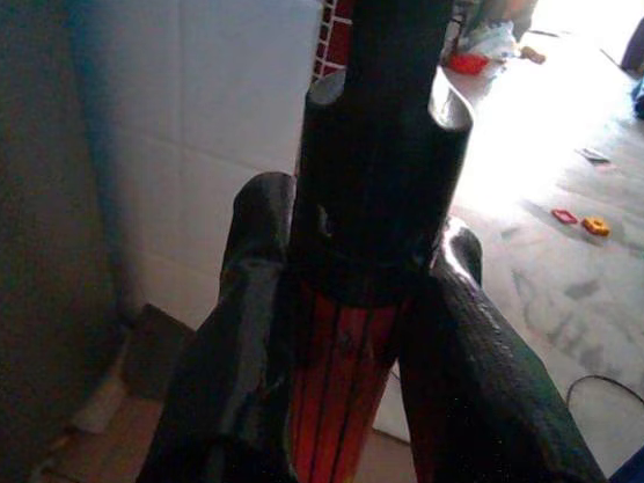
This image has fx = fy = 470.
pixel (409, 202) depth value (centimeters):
6
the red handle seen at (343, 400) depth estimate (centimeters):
9
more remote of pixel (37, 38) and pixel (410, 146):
pixel (37, 38)
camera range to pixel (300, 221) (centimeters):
7
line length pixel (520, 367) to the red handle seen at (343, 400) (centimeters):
4
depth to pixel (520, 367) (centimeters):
6
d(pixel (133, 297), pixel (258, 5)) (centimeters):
64
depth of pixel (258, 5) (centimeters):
53
